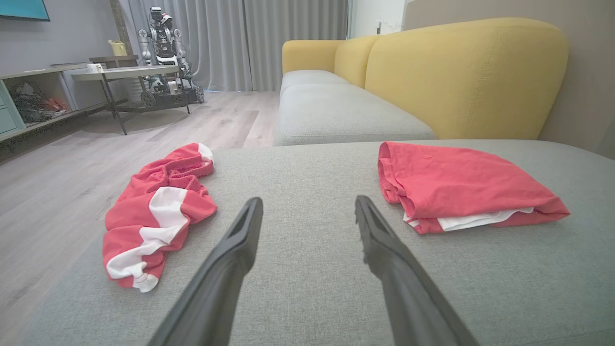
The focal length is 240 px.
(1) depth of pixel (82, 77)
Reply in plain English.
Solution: Somewhere near 1645 mm.
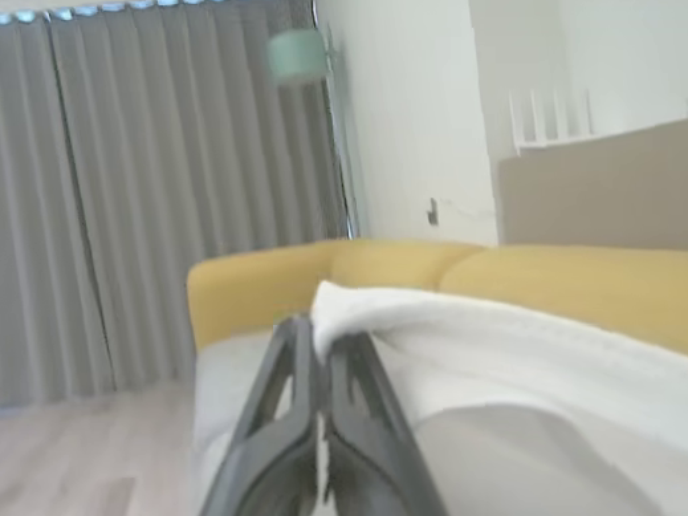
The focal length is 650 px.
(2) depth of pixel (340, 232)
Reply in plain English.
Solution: Somewhere near 3692 mm.
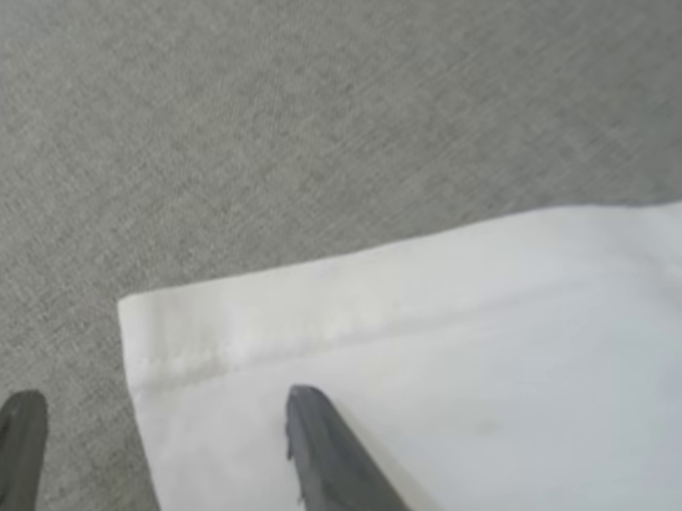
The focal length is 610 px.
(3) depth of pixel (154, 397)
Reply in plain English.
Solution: Somewhere near 110 mm.
